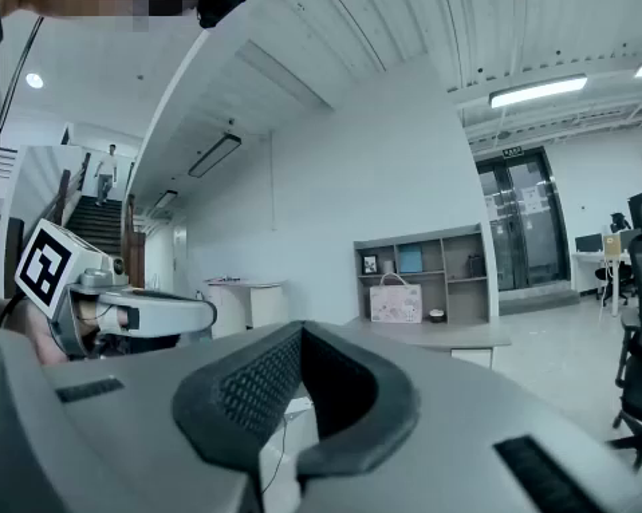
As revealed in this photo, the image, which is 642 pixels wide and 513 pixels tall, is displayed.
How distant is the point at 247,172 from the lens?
2.530 meters

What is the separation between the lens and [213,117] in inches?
70.68

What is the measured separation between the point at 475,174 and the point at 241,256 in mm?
2619

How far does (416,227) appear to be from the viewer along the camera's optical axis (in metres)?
1.389

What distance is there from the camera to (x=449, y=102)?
1.156m

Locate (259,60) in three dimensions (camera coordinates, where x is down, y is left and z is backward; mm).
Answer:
(-1704, 527, -1223)

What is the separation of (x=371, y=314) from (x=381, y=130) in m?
1.493

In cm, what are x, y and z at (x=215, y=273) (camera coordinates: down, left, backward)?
(31.6, 168.6, -300.6)

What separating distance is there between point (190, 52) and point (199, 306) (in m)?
1.959

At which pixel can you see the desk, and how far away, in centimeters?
(430,332), 110.8 centimeters

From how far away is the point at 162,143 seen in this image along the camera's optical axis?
5.622 feet

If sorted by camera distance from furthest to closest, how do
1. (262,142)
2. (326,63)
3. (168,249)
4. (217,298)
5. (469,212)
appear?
(168,249) → (262,142) → (217,298) → (326,63) → (469,212)

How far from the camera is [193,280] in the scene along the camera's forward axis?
3542mm

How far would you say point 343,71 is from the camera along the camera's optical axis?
56.72 inches

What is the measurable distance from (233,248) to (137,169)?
1918 mm

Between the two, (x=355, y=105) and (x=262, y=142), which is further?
(x=262, y=142)

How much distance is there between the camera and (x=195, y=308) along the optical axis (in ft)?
0.519

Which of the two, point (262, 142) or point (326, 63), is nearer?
point (326, 63)
